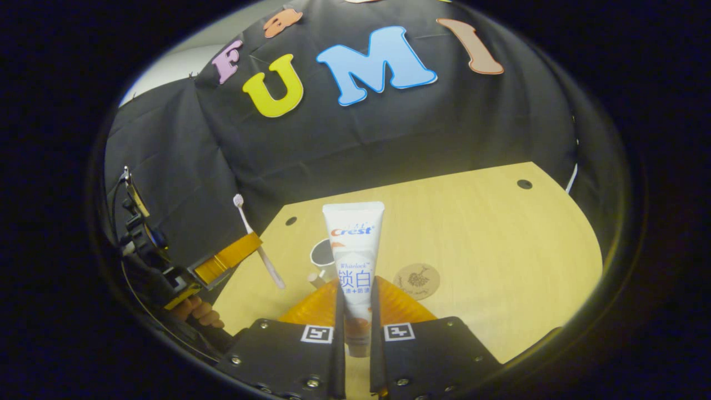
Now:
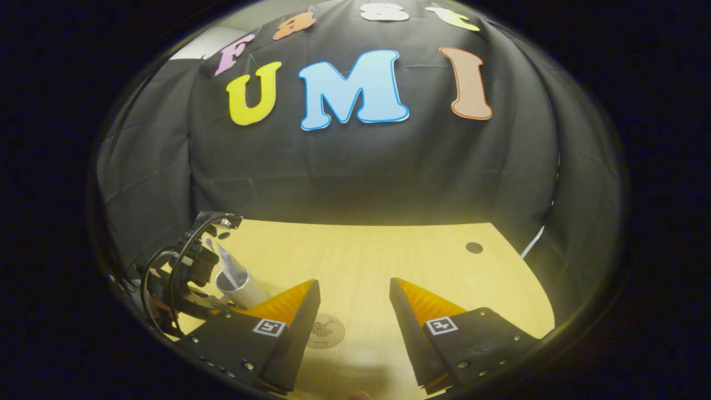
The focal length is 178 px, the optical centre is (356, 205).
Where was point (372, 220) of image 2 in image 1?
[429, 174]
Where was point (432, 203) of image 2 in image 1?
[478, 150]
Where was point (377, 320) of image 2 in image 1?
[464, 255]
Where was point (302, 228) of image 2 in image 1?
[368, 193]
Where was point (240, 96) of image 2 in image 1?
[263, 92]
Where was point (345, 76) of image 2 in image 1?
[365, 53]
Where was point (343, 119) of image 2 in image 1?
[379, 89]
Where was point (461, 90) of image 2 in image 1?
[471, 52]
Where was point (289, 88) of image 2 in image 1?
[310, 75]
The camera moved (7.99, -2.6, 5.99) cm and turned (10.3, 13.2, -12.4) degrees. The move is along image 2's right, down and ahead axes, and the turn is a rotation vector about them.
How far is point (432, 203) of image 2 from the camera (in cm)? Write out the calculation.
Match in image 1: (478, 150)
Lens distortion: too large to triangulate
Depth: about 55.2 cm
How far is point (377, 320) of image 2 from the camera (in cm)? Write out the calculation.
Match in image 1: (464, 255)
Lens distortion: too large to triangulate
Depth: about 27.5 cm
